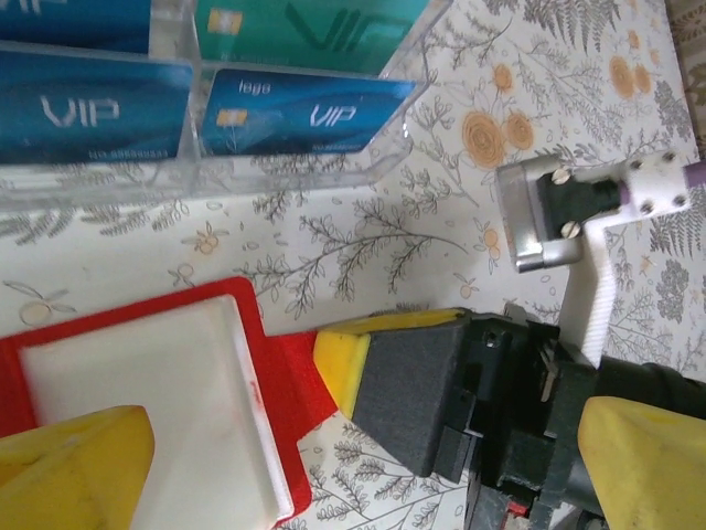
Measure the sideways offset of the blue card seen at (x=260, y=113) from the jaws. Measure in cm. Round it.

left by 4 cm

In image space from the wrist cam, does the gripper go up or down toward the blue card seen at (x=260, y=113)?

up

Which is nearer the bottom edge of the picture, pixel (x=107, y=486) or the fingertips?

pixel (x=107, y=486)

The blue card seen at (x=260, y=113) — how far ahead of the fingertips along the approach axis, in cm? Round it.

11 cm

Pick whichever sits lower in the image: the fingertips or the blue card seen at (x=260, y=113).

the fingertips

